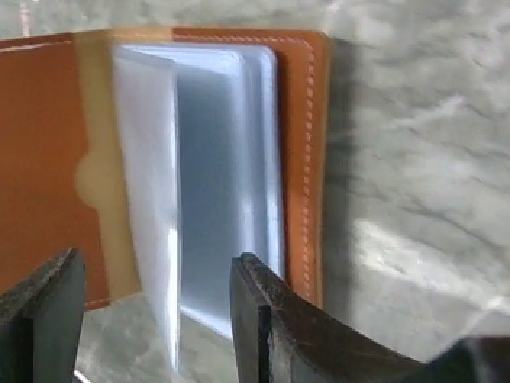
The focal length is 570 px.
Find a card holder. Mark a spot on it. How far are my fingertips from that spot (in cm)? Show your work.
Where the fingertips would meet: at (167, 255), depth ~ 14.9 cm
Card holder: at (15, 121), depth ~ 19.4 cm
Ahead = object depth - fingertip depth = 19.4 - 14.9 = 4.5 cm
Right of the fingertips ~ -5.3 cm
Down from the fingertips ~ -4.0 cm
Distance = sqrt(ahead**2 + right**2 + down**2) = sqrt(4.5**2 + (-5.3)**2 + (-4.0)**2) = 8.0 cm
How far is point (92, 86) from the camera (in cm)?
19.9
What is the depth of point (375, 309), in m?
0.166
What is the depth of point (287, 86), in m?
0.154
